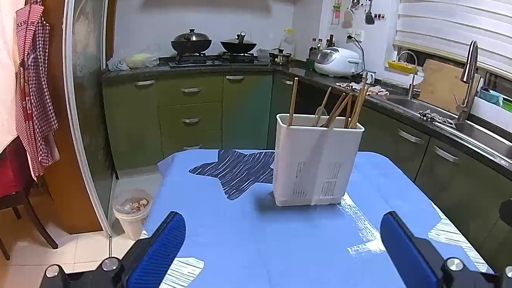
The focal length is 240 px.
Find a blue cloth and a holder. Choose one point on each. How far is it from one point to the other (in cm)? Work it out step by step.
Blue cloth: pixel (285, 282), depth: about 28.2 cm
Holder: pixel (318, 162), depth: about 39.6 cm
Gap across the image: about 16.5 cm
Depth gap = 39.6 - 28.2 = 11.4 cm
Distance = sqrt(gap across the image^2 + depth gap^2) = sqrt(16.5^2 + 11.4^2) = 20.1 cm
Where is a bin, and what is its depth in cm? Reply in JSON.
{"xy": [132, 212], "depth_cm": 104.8}
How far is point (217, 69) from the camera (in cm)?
155.4
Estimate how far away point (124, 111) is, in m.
1.34
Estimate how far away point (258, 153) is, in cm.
61.4
